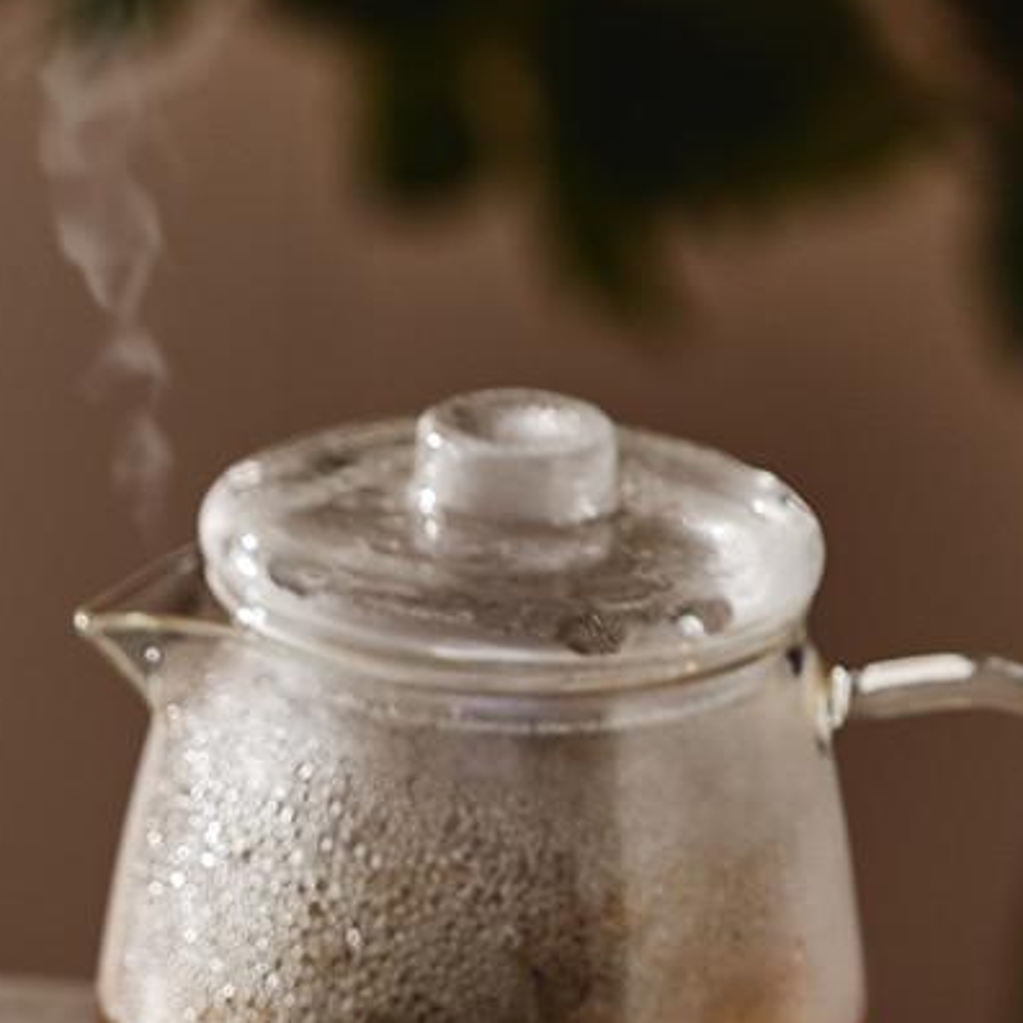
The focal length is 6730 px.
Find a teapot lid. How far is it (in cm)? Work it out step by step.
Pixel: (508, 544)
Edge pixels: (199, 529), (820, 560)
Size in the image = sqrt((820 - 199)^2 + (560 - 529)^2) = 622 px
Actual size: about 10.4 cm
Distance from the camera = focal length * actual size / size in the image = 6730 * 10.4 / 622 = 112.5 cm
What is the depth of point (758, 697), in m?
1.131
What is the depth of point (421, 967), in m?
1.109
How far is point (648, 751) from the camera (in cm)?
111.0
